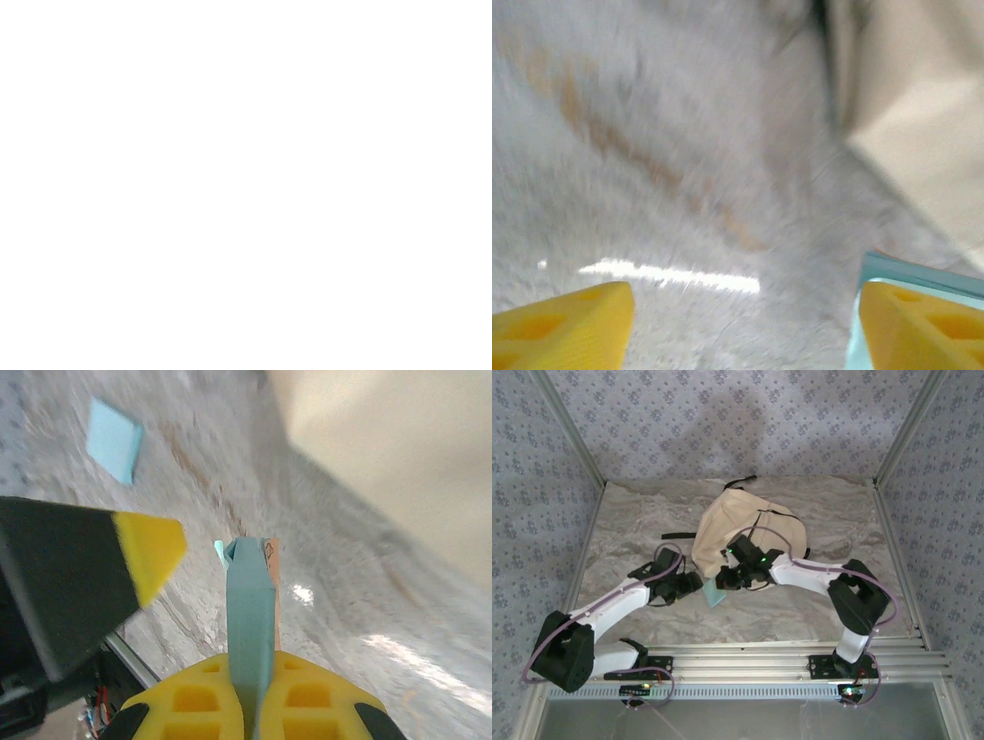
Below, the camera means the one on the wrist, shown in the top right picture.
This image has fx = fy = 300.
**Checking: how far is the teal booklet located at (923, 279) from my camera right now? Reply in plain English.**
It's 10.4 centimeters away.

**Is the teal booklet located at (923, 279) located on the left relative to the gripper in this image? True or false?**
false

